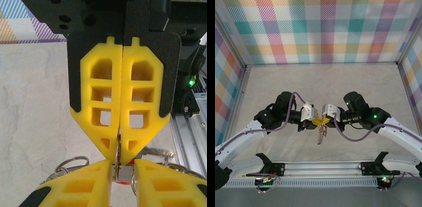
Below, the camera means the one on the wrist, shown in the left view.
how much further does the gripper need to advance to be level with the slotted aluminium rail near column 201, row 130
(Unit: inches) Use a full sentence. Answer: The gripper's remaining advance to be level with the slotted aluminium rail near column 201, row 130 is 10.0 in.
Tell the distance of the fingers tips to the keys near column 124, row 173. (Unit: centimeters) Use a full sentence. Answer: The gap between the jaw tips and the keys near column 124, row 173 is about 0.7 cm.
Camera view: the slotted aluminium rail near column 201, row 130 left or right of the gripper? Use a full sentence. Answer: Relative to the end effector, the slotted aluminium rail near column 201, row 130 falls on the right.
